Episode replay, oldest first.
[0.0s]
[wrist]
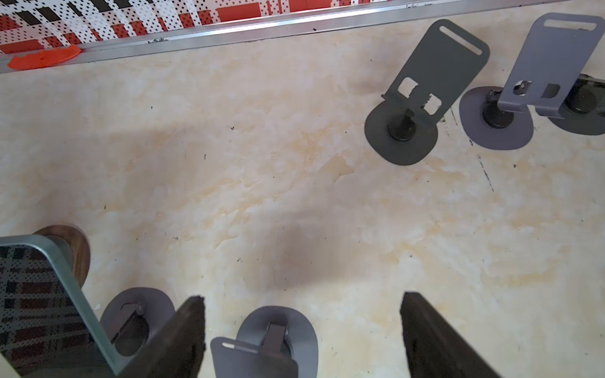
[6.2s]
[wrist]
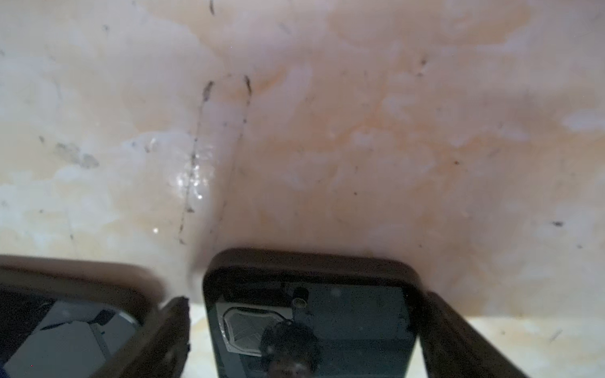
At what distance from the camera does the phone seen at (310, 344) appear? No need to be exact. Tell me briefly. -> Maybe 10cm.
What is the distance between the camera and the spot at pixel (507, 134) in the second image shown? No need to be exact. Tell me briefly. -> Depth: 7cm.
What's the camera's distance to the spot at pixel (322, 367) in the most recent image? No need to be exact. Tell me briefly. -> Roughly 10cm from the viewpoint.
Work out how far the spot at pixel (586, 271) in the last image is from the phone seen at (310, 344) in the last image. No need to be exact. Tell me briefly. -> 9cm or so.
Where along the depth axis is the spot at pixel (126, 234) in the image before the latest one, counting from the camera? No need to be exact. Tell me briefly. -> It's about 32cm away.
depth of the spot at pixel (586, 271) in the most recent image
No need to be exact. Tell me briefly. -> About 9cm.
